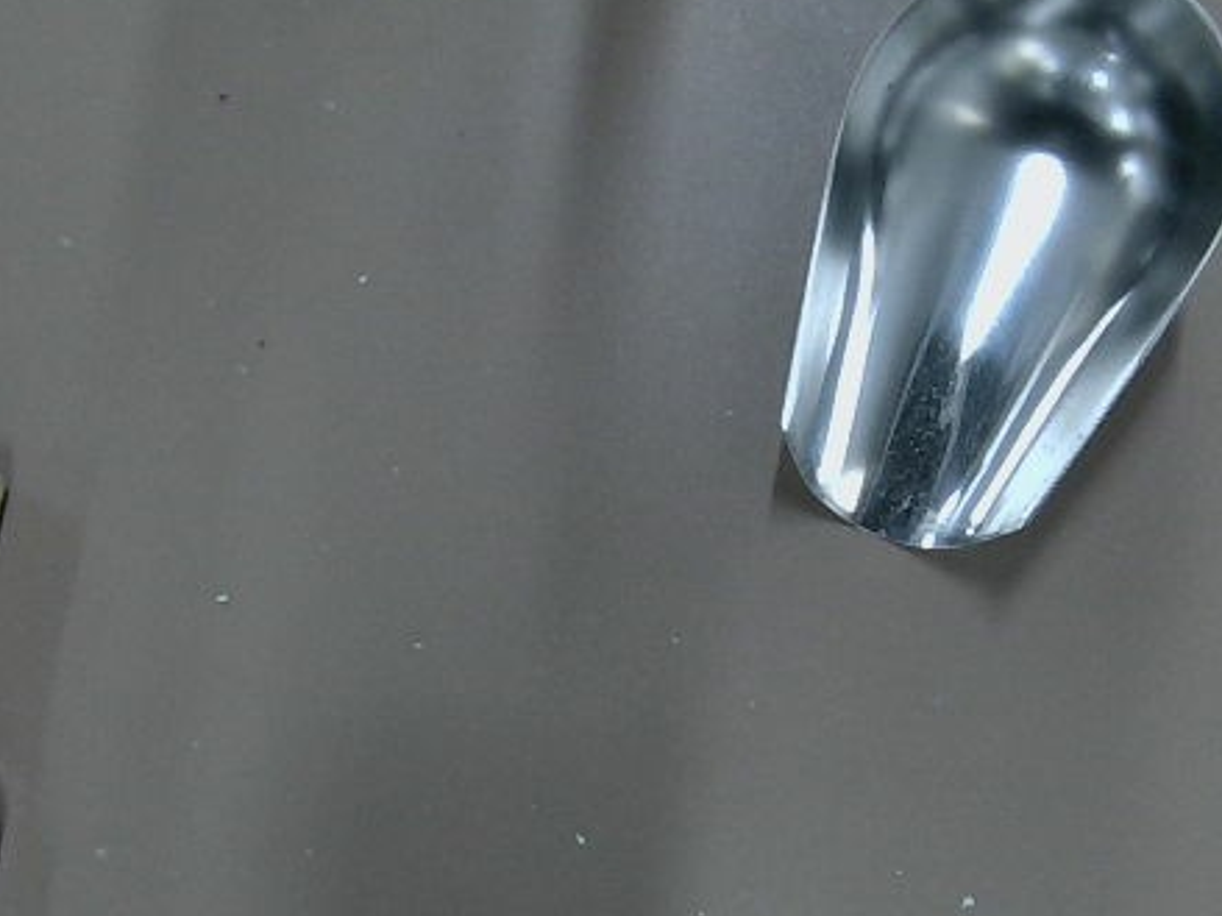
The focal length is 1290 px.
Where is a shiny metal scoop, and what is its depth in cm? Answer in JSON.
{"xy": [1034, 174], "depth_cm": 32.5}
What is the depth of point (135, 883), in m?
0.345
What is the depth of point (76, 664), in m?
0.351
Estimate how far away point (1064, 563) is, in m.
0.342
